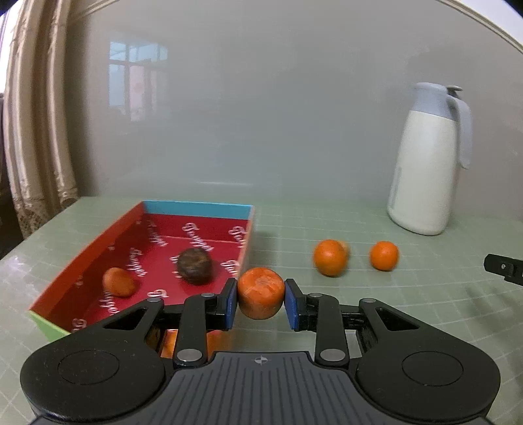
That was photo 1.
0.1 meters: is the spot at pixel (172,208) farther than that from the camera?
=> Yes
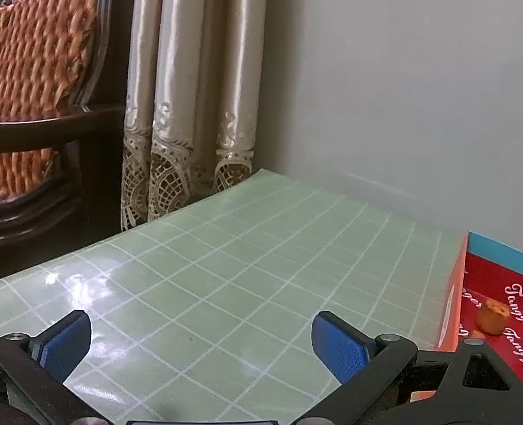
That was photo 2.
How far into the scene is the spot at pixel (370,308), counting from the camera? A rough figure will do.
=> About 0.29 meters
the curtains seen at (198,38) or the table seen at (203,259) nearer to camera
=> The table
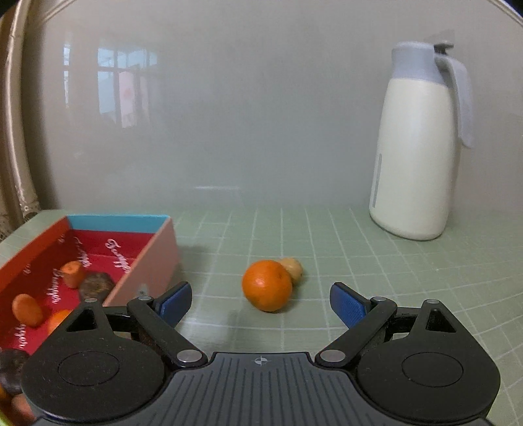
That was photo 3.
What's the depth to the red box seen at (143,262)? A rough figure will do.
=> About 0.17 meters
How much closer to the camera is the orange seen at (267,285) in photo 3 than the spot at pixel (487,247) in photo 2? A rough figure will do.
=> 0.14 meters
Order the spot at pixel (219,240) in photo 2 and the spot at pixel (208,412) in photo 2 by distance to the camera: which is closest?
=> The spot at pixel (208,412) in photo 2
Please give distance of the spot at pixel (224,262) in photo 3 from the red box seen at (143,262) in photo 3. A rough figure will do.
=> About 0.10 meters
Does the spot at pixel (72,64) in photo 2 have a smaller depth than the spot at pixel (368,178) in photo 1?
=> No
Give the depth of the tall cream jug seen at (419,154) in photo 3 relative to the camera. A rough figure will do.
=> About 0.24 meters
